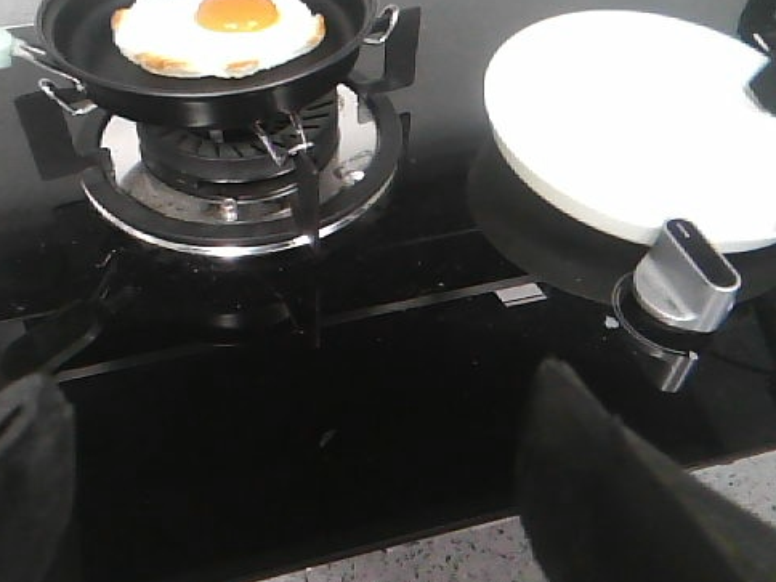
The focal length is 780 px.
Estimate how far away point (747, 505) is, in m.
0.294
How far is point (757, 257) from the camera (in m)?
0.379
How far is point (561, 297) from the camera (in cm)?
36.3
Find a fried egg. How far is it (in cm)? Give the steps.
Pixel: (196, 29)
Opposite edges: (113, 30), (324, 30)
Size in pixels = 324 − 113 = 211 px
Real size ≈ 10.7 cm
Distance = focal length × real size / size in pixels = 780 × 10.7 / 211 = 39.6 cm
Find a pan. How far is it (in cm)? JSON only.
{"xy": [356, 21], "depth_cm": 39.1}
